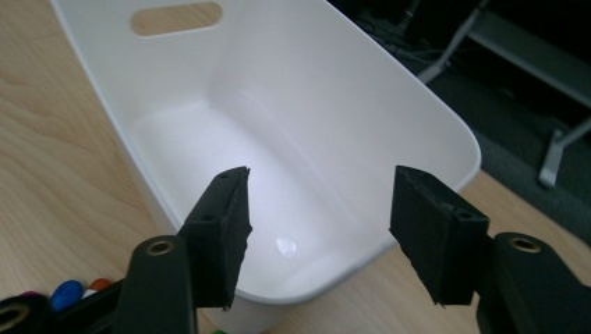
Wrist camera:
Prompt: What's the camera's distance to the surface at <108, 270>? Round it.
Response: That's 9 inches.

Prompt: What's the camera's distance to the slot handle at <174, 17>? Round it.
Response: That's 17 inches.

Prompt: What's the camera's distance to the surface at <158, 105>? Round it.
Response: That's 13 inches.

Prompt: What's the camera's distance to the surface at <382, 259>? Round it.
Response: That's 11 inches.

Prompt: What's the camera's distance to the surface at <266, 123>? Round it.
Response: That's 13 inches.

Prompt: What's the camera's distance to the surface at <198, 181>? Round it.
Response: That's 11 inches.

